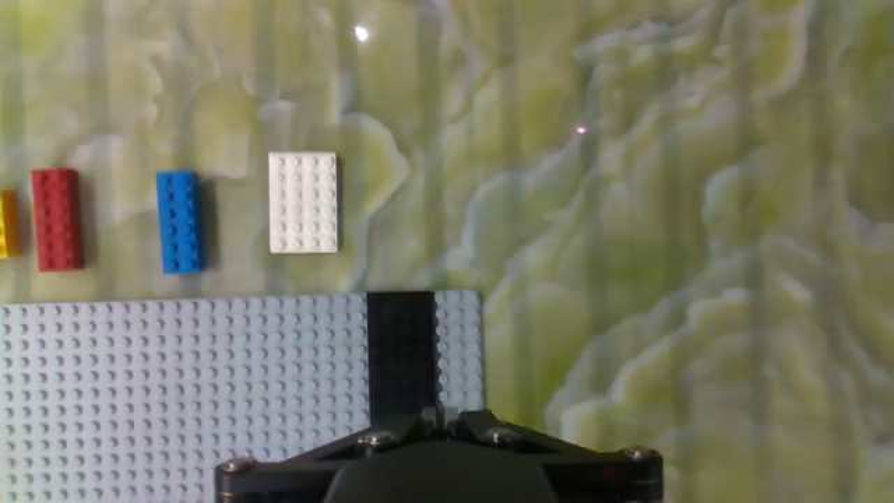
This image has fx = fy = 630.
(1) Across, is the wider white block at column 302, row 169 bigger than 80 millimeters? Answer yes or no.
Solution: No.
